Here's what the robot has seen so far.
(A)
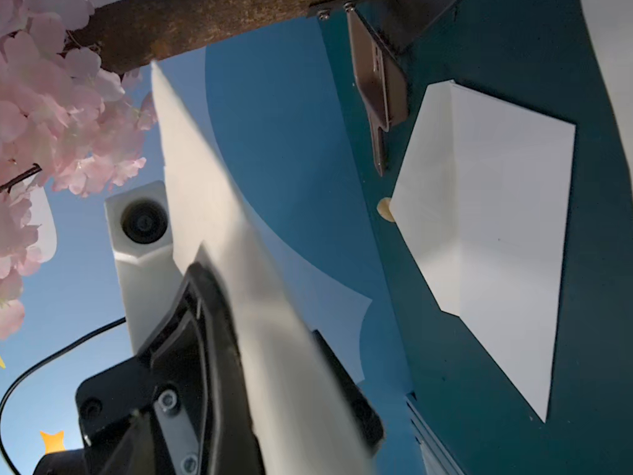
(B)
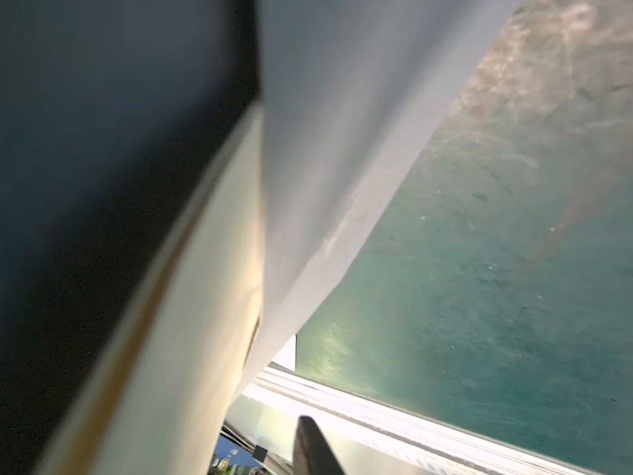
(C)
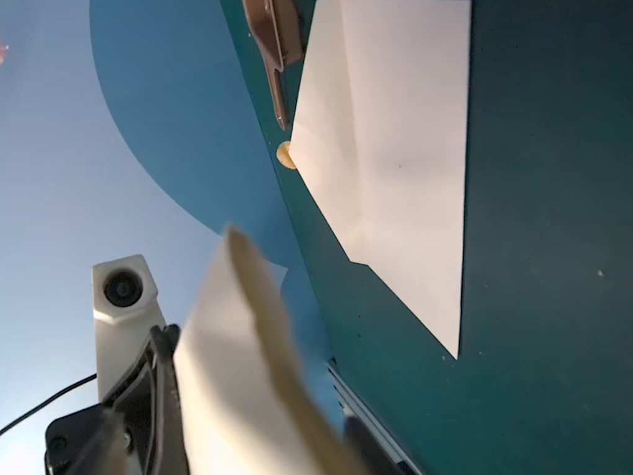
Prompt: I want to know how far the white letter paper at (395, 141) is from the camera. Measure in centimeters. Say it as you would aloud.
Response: twenty-eight centimetres

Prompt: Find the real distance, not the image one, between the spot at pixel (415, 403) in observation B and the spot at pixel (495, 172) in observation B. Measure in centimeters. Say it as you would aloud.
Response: twenty-three centimetres

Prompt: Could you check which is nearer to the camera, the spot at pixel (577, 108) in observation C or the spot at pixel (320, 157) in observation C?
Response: the spot at pixel (577, 108) in observation C

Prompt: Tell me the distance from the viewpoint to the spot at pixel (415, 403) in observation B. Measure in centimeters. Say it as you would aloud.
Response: thirty-three centimetres

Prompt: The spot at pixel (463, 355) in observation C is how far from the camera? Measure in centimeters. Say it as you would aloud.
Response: thirty-one centimetres

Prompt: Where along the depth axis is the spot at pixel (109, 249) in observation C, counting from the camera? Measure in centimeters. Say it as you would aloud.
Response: fifty-nine centimetres

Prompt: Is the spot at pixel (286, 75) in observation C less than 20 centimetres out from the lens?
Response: no

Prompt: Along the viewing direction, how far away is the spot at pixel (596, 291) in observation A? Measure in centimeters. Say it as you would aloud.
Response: twenty-seven centimetres

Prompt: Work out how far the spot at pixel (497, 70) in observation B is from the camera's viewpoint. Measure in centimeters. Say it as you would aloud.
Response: twelve centimetres

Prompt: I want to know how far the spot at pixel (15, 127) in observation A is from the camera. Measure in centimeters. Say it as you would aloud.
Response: twenty-three centimetres

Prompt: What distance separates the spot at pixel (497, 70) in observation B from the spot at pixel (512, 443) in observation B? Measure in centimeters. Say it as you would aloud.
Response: twenty-seven centimetres

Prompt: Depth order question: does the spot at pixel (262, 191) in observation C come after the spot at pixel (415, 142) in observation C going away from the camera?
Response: yes

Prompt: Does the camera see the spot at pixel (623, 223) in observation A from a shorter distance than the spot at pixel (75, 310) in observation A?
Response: yes

